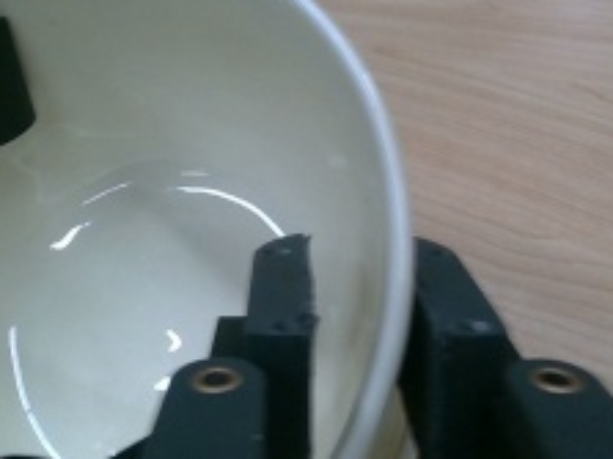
> Camera-to-spot at (295, 248) range, in m? Leave out the unit.
0.096
> Need to know how much deeper the spot at (1, 421) is than the spot at (476, 421). I need it in m. Leave out the unit.
0.095
> Depth of the spot at (476, 12) from the viewer, in m? Leave out the unit.
0.356
> I want to know how far the spot at (452, 317) is from the camera. I need it in m. Leave out the unit.
0.076
> Is the spot at (564, 116) located more distant from the camera compared to the spot at (413, 53)?
No.
> What is the Euclidean distance between the spot at (452, 317) and the spot at (476, 12), in m? Leave out the unit.
0.324
